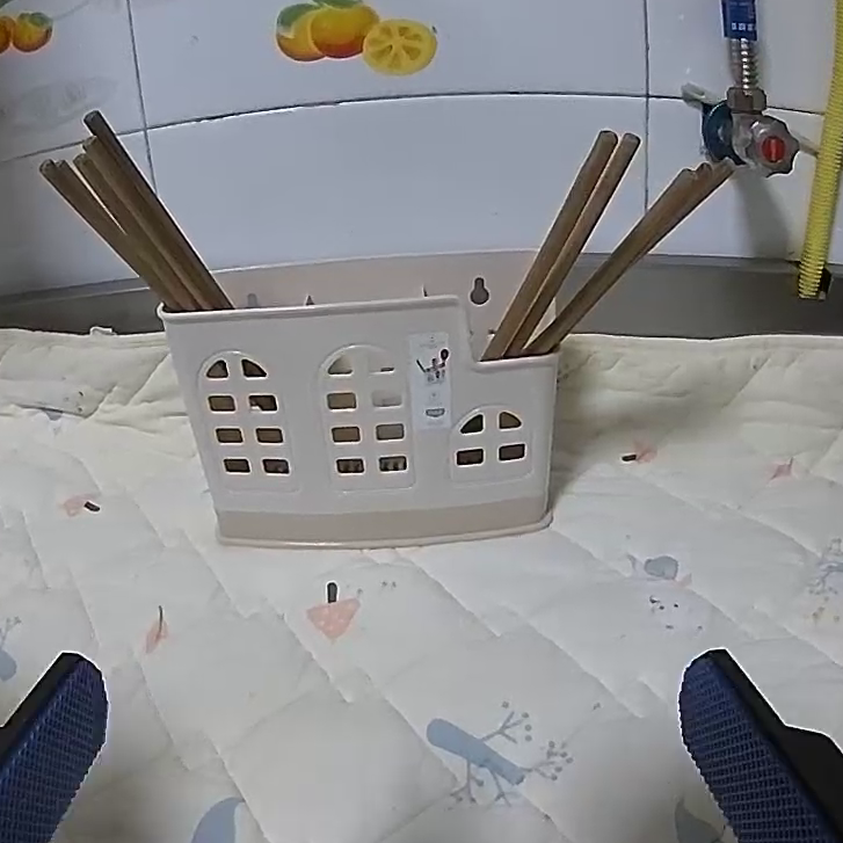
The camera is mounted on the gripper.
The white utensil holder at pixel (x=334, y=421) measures 187 mm across.
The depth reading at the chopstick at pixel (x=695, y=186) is 254 mm.
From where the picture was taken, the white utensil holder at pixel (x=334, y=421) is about 353 mm away.
